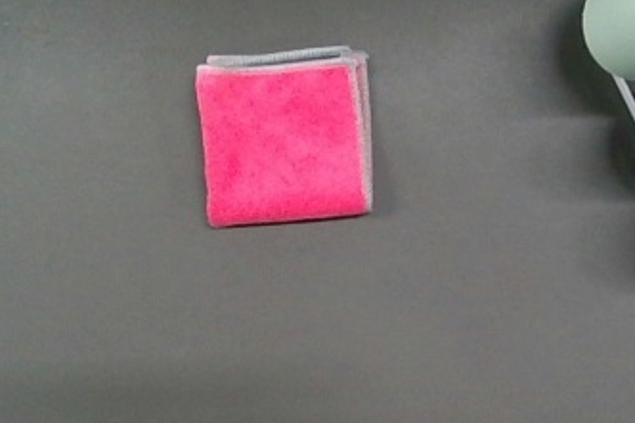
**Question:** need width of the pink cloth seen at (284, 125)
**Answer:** 120 mm

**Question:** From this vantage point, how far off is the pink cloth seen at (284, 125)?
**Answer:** 539 mm

